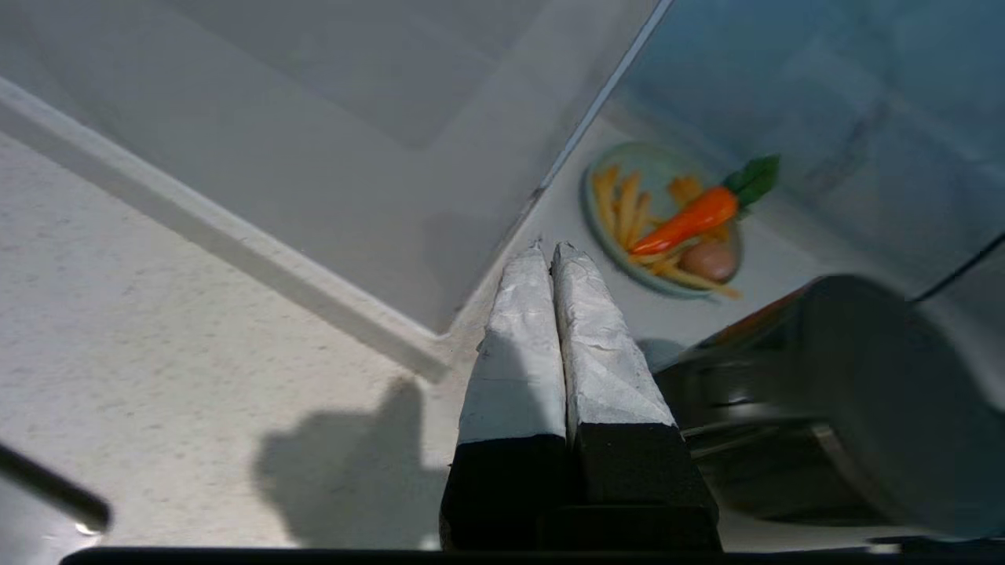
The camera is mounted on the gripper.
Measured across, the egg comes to six centimetres.
